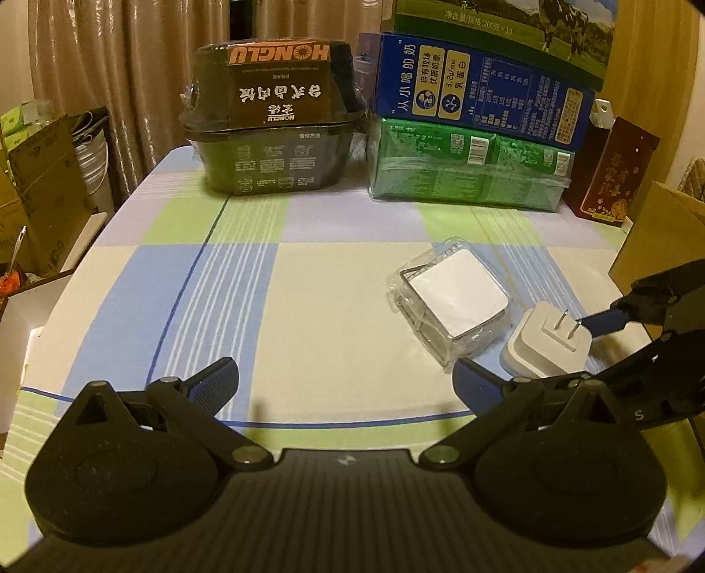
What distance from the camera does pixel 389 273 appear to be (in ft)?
0.846

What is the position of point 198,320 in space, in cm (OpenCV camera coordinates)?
(-10.3, 2.5, 20.9)

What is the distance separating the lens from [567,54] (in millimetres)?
224

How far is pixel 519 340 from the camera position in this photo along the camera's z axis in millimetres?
185

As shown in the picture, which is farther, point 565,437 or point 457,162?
point 457,162

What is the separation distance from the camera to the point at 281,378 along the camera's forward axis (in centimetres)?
18.5

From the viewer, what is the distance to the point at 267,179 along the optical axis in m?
0.309

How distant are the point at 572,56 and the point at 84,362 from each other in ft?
1.677

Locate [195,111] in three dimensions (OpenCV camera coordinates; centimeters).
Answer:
(-12.9, -14.4, 23.1)

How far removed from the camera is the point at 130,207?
0.304 m

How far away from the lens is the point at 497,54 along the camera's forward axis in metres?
0.234

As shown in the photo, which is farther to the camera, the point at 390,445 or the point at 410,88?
the point at 410,88

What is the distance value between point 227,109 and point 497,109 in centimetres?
25.3

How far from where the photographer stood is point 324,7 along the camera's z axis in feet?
2.656

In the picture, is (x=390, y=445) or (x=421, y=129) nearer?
(x=390, y=445)

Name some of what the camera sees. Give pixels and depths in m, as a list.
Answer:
- green shrink-wrapped pack (471, 172): 0.313 m
- black lidded meal box (269, 118): 0.252 m
- blue milk carton (480, 97): 0.265 m
- bench (308, 282): 0.244 m
- dark red box (617, 172): 0.307 m

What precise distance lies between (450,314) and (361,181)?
22.3 cm

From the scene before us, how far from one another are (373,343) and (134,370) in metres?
0.157
